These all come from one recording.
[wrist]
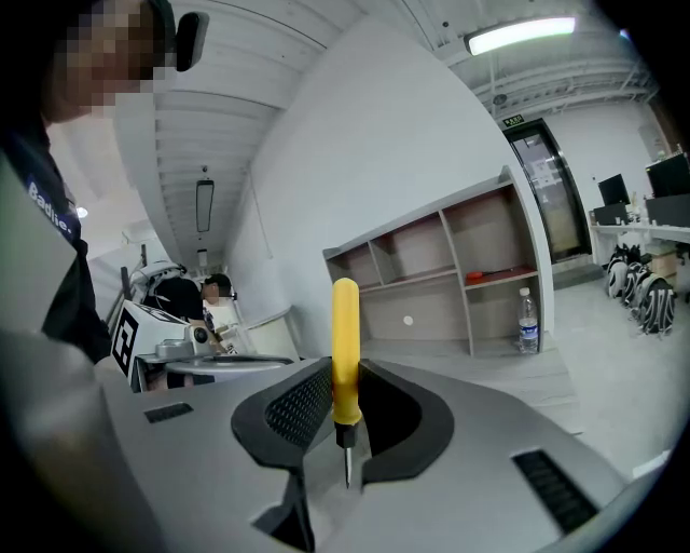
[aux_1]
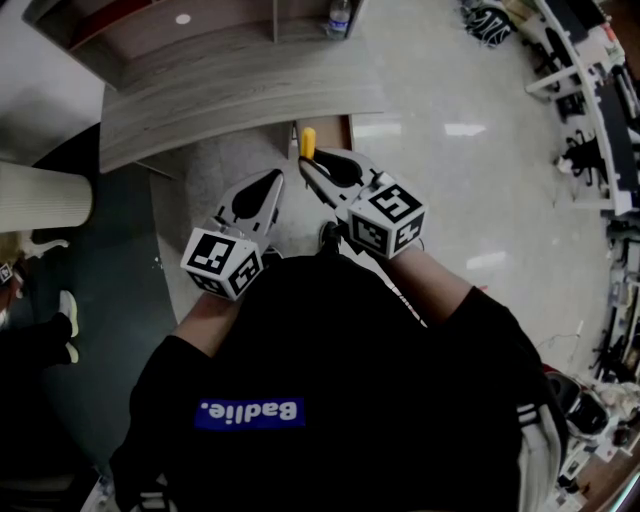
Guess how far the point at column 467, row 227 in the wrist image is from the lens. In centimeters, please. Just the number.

52.2

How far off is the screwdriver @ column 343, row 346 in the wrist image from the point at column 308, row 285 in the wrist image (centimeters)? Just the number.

123.6

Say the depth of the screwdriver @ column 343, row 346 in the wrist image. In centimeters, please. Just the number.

10.2

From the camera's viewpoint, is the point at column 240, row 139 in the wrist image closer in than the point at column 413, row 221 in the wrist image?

no

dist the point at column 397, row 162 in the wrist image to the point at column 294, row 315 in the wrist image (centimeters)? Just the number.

149.6

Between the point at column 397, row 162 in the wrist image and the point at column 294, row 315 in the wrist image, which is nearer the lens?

point at column 397, row 162 in the wrist image

